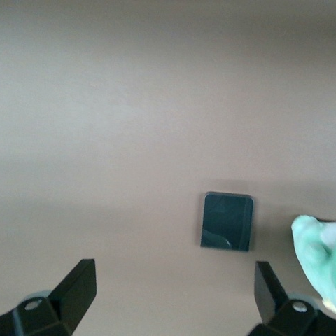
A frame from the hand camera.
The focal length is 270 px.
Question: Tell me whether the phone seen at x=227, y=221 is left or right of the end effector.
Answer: Right.

